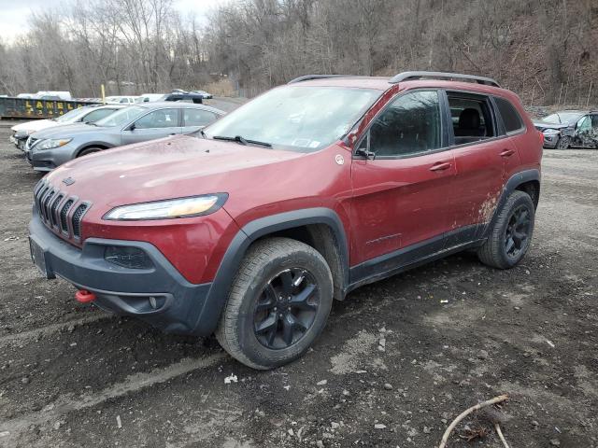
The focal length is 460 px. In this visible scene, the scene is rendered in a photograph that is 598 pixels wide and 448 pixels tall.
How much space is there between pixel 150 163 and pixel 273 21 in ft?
250

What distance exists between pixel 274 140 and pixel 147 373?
1755 mm

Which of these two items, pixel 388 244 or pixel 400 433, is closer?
pixel 400 433

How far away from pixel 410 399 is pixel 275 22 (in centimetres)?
7659

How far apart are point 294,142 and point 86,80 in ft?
194

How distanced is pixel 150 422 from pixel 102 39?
59.2m

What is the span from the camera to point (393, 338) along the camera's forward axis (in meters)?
3.31

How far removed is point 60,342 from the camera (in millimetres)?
3148

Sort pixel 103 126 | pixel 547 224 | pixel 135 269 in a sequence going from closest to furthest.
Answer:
pixel 135 269 → pixel 547 224 → pixel 103 126

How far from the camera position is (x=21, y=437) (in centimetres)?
232

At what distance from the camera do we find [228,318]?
259cm

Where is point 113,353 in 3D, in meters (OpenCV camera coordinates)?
(-1.22, 0.85, 3.02)

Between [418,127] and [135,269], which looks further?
[418,127]

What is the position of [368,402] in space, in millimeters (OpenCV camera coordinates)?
(397, 1022, 2635)

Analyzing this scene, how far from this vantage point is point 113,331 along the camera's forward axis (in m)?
3.28

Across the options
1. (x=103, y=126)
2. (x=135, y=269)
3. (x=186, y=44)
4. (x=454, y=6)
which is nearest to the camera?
(x=135, y=269)

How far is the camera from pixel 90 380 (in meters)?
2.75

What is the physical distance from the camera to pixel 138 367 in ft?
9.49

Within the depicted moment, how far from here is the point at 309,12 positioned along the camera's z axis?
6725 centimetres

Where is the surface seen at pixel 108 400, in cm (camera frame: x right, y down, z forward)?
(-106, 99, 258)

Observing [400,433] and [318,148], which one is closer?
[400,433]

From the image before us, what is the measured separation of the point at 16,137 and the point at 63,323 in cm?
1043

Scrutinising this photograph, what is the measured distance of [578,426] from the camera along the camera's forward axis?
251 cm
